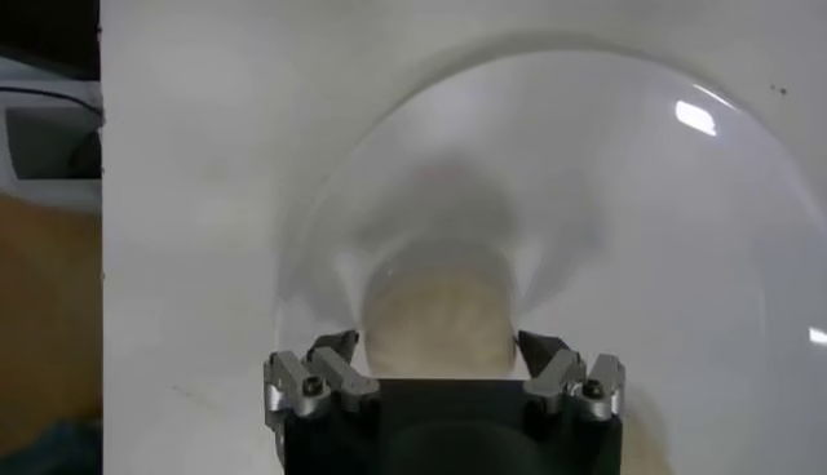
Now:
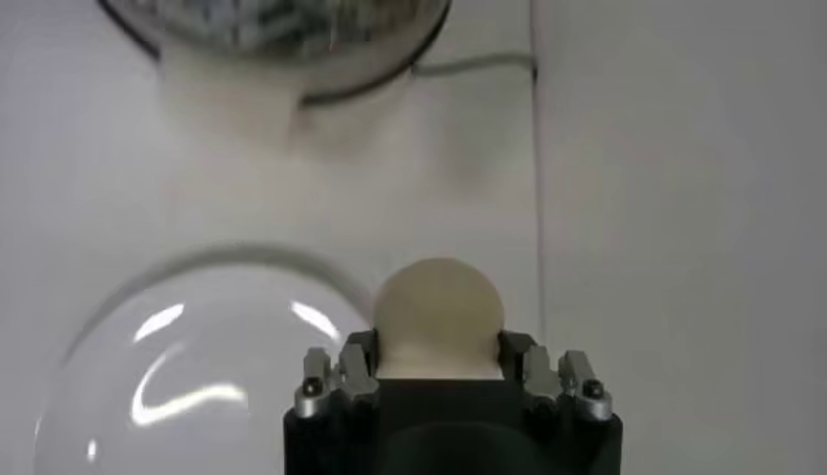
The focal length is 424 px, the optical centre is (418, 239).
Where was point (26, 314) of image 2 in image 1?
[236, 193]
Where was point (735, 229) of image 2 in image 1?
out of view
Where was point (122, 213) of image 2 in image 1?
[349, 29]
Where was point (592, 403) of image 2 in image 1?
on the gripper
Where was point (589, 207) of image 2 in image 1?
out of view
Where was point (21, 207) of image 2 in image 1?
[209, 26]
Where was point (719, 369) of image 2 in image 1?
out of view
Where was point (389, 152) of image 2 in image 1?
out of view
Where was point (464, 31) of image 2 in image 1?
out of view
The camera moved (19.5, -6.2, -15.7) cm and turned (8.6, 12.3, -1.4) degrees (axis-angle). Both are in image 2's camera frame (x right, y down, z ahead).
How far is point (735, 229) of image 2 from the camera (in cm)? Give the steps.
Same point in image 1: out of view, so can't triangulate
Depth by eye ≈ 57.9 cm
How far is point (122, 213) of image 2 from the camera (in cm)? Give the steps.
Same point in image 1: (349, 29)
Lens distortion: small
Corrected for the turn = (349, 29) rotated by (-8.6, -12.3, 1.4) degrees = (263, 91)
Parallax in x = 263 - 122 = 141 px
Pixels from centre = 263 - 418 = -155 px
Depth = (focal length * move right - pixels from centre * move ahead) / parallax = (424 * 19.5 - (-155) * (-15.7)) / 141 = (8268 - 2433.5) / 141 = 5834.5 / 141 = 41.4 cm
